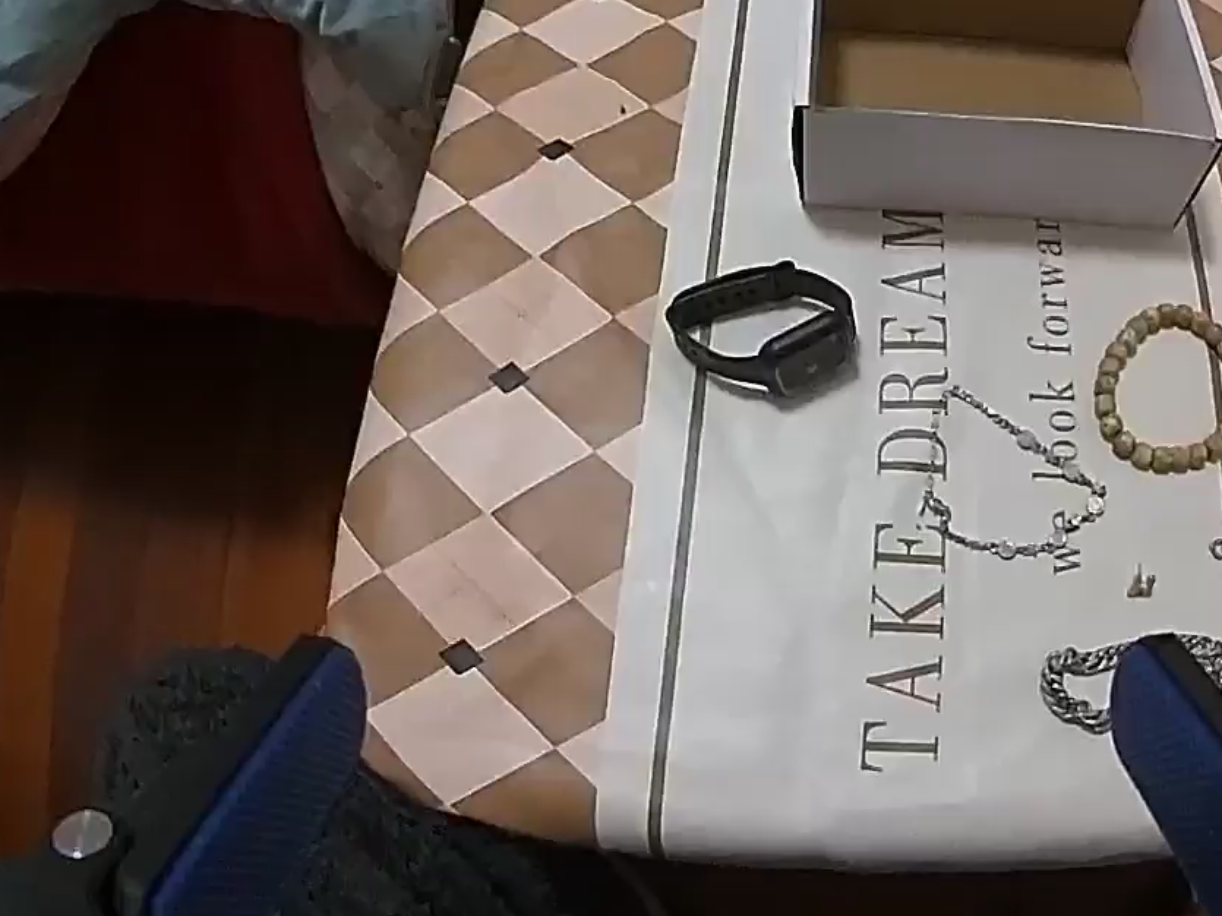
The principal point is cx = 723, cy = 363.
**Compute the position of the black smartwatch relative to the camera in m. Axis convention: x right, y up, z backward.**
(0.031, 0.011, -0.351)

